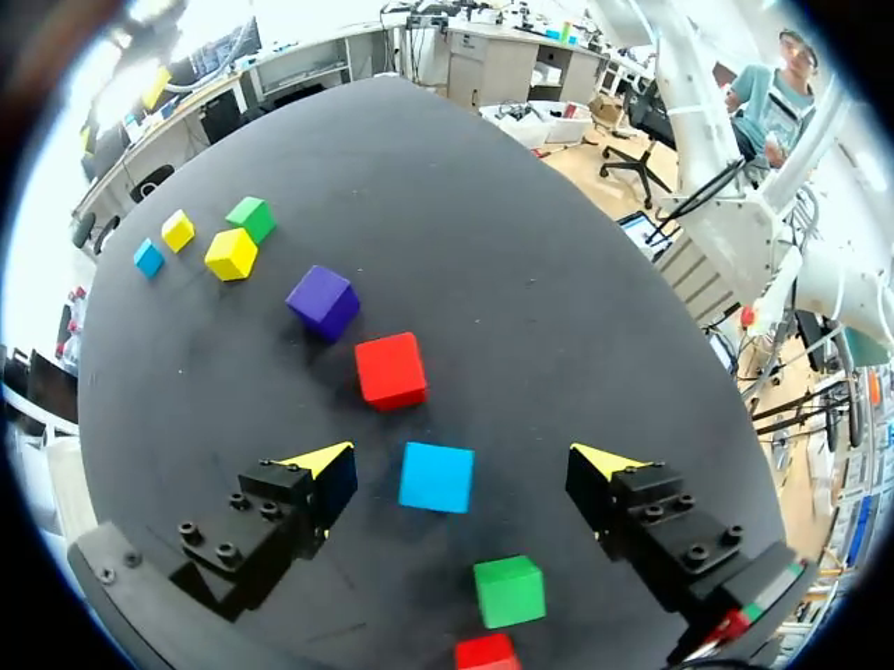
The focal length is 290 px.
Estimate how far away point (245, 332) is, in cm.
17.2
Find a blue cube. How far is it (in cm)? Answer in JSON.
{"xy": [436, 478], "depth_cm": 12.3}
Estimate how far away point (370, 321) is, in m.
0.18
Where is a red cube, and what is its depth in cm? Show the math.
Position in the image: (389, 362)
Endpoints: (360, 380), (423, 365)
Apparent size = √((423 − 360)² + (380 − 365)²) = 65 px
Real size ≈ 3.2 cm
Depth = focal length × real size ÷ apparent size = 290 × 3.2 ÷ 65 = 14.3 cm
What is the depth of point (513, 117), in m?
1.39
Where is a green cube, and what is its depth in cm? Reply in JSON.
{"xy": [249, 215], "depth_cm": 17.8}
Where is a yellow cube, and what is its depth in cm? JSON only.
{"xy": [231, 254], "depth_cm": 16.4}
